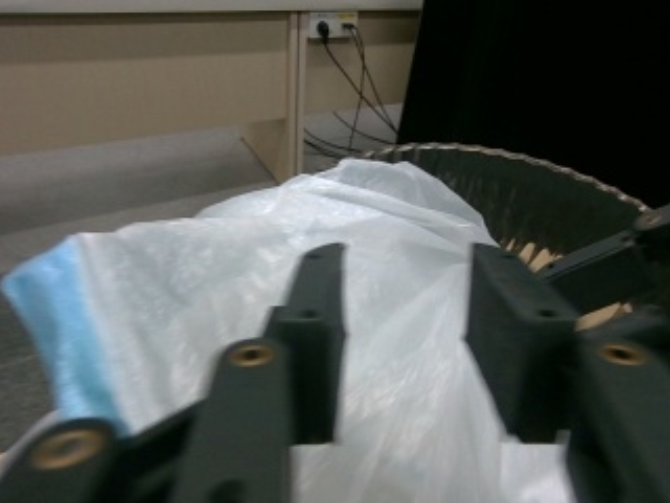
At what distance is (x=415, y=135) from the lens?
153.4cm

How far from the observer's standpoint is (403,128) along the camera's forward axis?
5.149 feet

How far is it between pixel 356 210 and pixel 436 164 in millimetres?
88

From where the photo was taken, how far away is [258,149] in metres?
1.973

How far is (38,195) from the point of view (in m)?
1.695

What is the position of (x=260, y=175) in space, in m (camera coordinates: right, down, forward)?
(-0.305, -0.319, 1.925)

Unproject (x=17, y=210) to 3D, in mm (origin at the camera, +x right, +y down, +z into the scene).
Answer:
(-1070, -139, 1622)

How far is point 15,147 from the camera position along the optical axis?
1287mm

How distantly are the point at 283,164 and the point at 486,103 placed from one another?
79.5 cm

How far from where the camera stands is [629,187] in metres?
1.072

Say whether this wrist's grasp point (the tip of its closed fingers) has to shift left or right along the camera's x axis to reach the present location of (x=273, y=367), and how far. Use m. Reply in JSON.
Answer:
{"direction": "left", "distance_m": 0.028}

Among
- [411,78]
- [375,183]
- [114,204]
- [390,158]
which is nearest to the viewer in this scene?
[375,183]

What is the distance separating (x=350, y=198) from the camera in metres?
0.203

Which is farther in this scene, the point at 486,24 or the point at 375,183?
the point at 486,24

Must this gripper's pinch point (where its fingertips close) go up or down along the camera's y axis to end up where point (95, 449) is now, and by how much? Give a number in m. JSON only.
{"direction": "down", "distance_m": 0.017}

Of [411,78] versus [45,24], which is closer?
[45,24]

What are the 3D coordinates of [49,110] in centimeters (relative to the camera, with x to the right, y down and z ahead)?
(-75.8, -37.7, 126.8)

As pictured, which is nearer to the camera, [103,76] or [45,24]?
[45,24]

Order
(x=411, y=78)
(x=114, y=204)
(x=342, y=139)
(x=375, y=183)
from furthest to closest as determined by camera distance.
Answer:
(x=342, y=139)
(x=114, y=204)
(x=411, y=78)
(x=375, y=183)

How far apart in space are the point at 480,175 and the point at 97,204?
1.703m

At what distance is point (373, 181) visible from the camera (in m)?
0.211

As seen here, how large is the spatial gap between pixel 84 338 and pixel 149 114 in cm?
139.5

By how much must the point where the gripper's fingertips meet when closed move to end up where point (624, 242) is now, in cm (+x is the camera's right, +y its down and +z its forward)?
(8.4, -1.1, 4.0)

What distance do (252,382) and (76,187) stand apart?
1.945m

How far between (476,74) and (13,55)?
1189mm

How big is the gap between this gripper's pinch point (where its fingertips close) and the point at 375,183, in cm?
10.5

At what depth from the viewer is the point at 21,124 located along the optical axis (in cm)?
126.1
